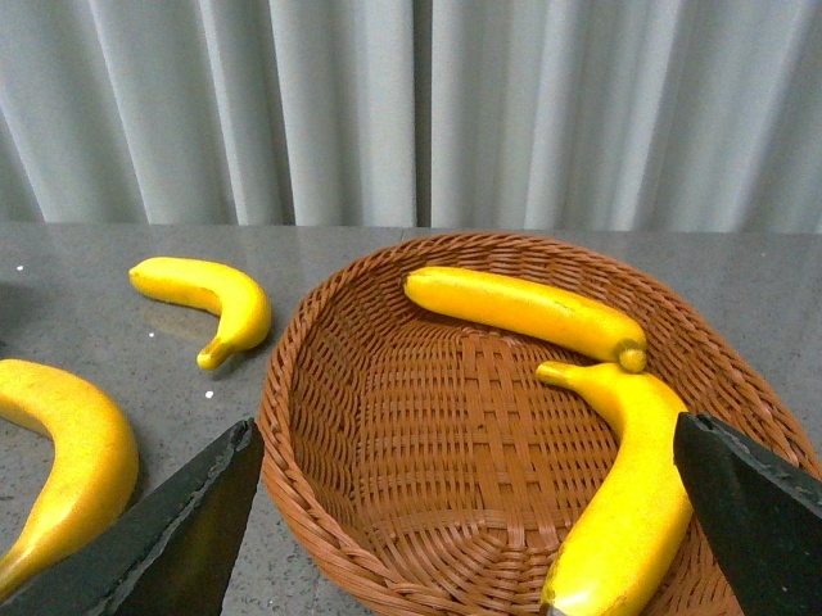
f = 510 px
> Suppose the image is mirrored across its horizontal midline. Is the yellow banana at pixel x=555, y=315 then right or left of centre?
right
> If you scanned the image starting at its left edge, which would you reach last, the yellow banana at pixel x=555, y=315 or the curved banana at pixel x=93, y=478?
the yellow banana
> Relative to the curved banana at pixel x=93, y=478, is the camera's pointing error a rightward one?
yes
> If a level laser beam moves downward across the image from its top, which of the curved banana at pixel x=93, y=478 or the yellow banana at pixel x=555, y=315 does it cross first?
the yellow banana
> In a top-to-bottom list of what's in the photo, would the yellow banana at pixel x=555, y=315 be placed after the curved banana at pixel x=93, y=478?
no
